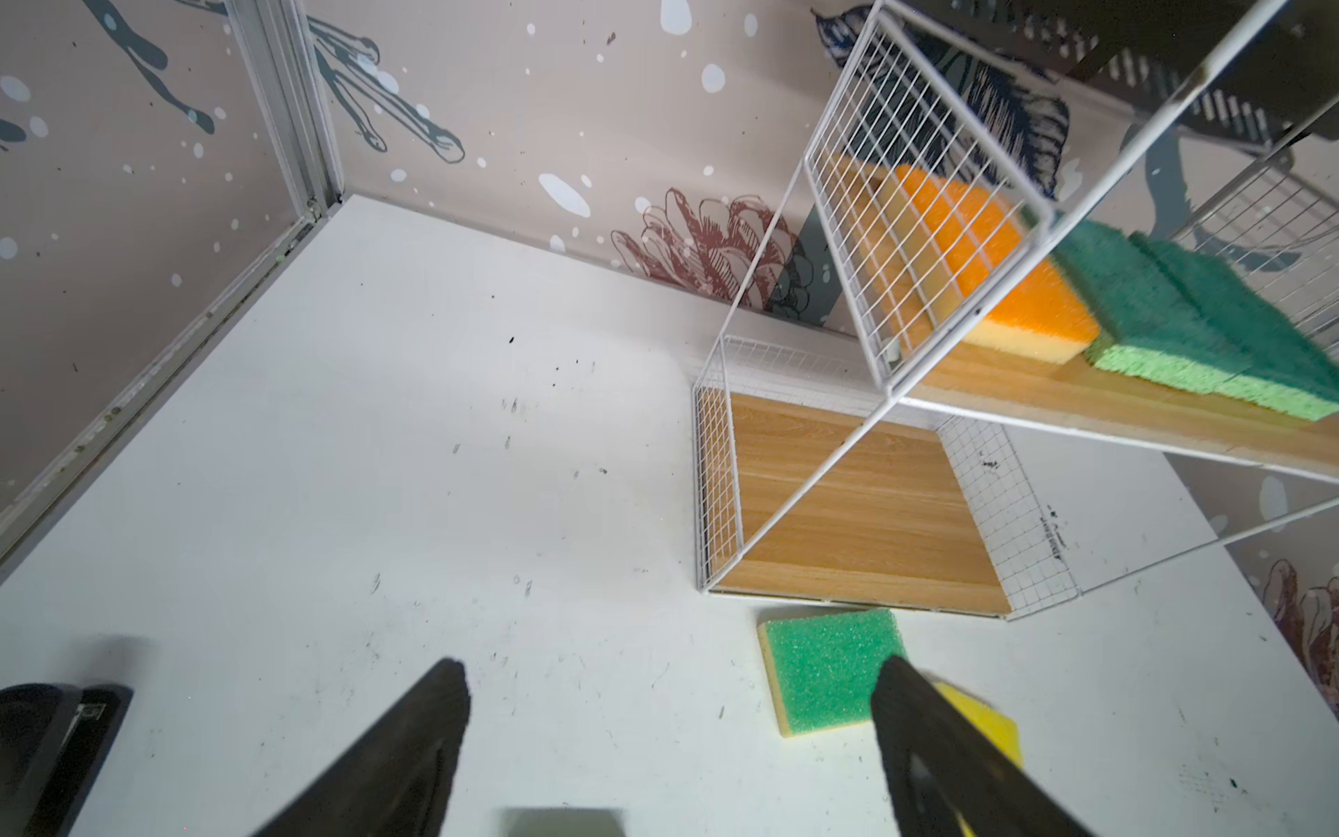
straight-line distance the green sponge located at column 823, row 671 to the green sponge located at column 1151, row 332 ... 27.4 cm
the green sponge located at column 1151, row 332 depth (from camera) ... 22.5 cm
